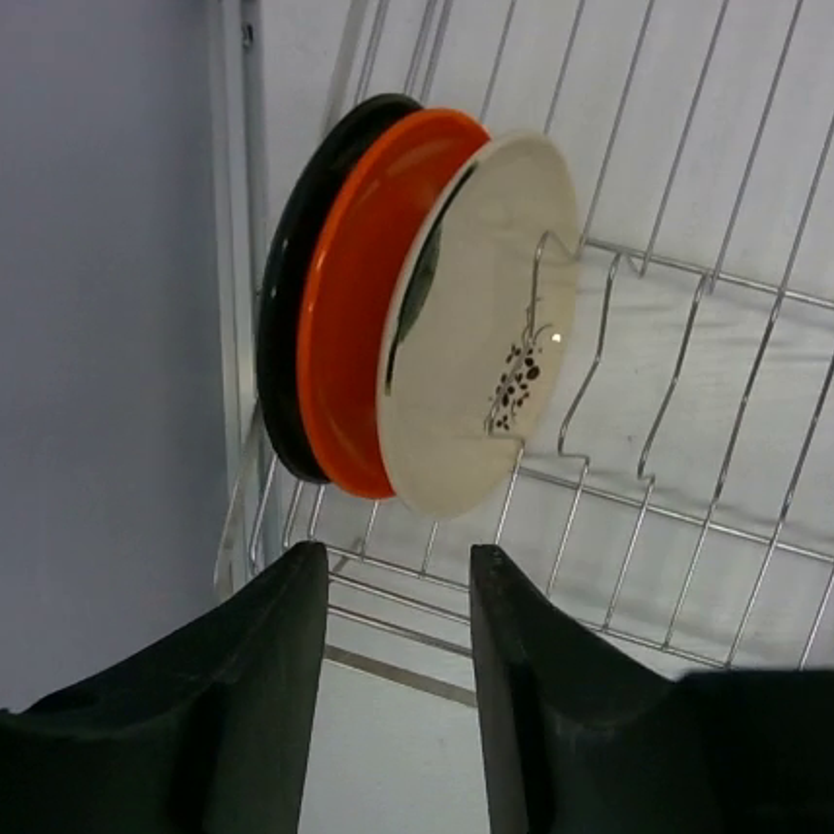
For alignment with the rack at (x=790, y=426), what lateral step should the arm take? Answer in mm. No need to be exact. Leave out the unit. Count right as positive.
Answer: +179
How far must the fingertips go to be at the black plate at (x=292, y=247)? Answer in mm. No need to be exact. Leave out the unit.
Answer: 118
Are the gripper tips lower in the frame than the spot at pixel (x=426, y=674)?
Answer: no
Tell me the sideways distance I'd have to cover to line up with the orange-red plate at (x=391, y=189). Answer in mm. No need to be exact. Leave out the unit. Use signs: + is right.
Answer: -5
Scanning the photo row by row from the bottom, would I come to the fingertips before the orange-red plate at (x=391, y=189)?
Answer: yes
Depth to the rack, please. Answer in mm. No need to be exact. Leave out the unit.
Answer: 357
